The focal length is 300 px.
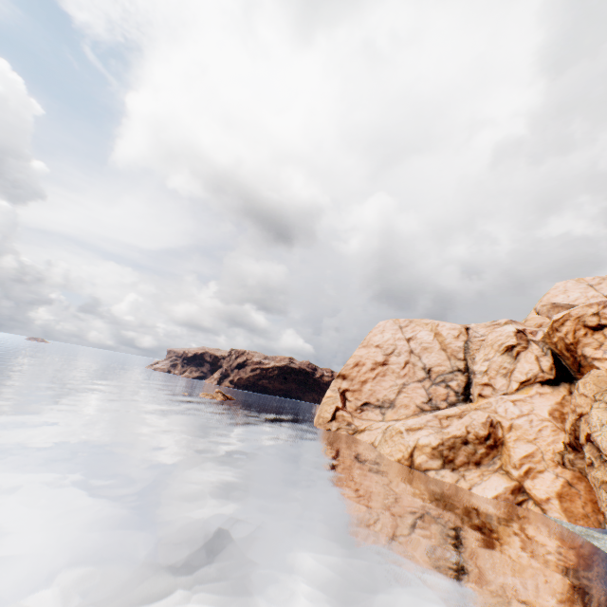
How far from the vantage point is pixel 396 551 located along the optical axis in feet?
56.2

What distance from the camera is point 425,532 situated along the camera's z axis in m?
20.2

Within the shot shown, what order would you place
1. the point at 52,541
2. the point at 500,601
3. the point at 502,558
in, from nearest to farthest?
the point at 52,541
the point at 500,601
the point at 502,558

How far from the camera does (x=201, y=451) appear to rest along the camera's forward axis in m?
29.0

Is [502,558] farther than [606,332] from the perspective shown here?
No

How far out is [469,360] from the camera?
2361 inches

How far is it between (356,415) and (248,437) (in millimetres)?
30921

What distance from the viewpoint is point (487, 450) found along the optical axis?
119 ft

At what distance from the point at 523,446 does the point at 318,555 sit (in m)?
31.2

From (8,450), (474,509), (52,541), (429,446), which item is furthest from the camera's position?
(429,446)

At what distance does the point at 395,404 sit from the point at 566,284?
46322mm

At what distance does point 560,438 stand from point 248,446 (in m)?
35.0

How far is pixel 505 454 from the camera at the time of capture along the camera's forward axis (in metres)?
34.8

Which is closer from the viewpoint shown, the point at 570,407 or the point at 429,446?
the point at 570,407

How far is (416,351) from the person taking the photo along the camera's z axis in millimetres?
69375

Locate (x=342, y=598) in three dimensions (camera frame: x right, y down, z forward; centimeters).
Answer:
(163, 1222, 1255)

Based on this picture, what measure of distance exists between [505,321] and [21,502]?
71749 mm

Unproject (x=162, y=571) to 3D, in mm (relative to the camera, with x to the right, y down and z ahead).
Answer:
(-5678, 10801, 12234)

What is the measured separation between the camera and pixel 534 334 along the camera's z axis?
50531mm

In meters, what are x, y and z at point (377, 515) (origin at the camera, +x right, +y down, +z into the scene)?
(5.23, 15.08, 21.59)

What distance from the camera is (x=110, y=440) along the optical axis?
27.6 meters

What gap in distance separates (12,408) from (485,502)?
49.6 metres
